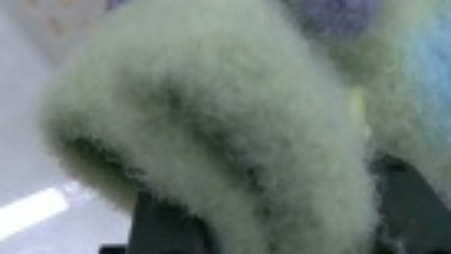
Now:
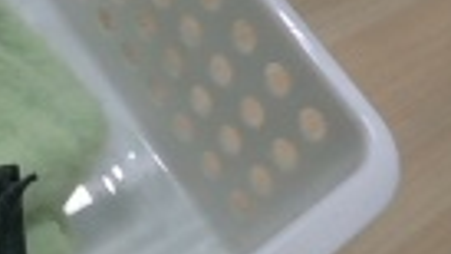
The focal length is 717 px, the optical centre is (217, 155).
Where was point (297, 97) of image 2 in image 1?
hidden
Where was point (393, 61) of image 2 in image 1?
hidden
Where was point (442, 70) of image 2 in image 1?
hidden
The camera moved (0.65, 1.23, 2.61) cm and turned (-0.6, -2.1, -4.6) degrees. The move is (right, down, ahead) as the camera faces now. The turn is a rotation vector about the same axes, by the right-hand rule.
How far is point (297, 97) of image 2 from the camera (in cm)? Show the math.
In image 1: hidden, so can't triangulate
Depth by eye ≈ 18.4 cm
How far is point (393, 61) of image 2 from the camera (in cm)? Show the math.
In image 1: hidden, so can't triangulate
Depth by eye ≈ 30.8 cm
